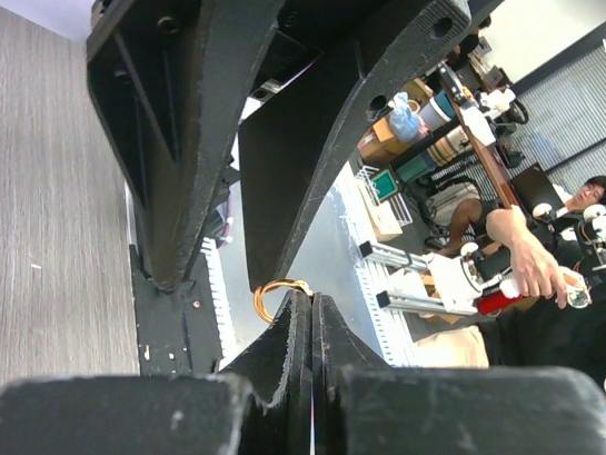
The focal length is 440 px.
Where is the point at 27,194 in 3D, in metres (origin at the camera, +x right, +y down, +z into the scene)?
(-0.284, -0.034, 0.458)

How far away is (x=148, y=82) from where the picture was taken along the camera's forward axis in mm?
135

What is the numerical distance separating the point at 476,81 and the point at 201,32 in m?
4.090

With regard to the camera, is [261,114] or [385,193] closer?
[261,114]

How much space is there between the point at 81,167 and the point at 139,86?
1.454 ft

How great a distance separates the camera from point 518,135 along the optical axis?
11.927 ft

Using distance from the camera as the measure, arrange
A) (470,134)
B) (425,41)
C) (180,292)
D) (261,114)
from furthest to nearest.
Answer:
(470,134) → (180,292) → (261,114) → (425,41)

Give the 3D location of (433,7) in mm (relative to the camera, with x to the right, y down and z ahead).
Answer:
(40, -68, 134)

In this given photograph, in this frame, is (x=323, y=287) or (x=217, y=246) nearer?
(x=217, y=246)

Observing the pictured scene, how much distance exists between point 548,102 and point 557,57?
0.366m

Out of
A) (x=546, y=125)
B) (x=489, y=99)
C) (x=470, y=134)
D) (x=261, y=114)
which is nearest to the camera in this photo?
(x=261, y=114)

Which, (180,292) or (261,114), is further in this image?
(180,292)

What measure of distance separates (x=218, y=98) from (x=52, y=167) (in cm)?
45.5

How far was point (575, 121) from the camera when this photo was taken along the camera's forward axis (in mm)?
3398

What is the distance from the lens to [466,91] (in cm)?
309.7

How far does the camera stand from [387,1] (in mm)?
144

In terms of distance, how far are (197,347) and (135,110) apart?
40.1cm

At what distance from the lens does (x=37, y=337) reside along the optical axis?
395mm

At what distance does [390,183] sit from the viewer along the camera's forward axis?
9.770ft

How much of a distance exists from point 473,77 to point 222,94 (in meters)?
4.105

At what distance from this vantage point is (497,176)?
278.2cm

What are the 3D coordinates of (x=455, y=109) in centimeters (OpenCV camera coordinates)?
(108.8, -84.1, 309.9)

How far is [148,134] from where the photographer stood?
15.0 centimetres
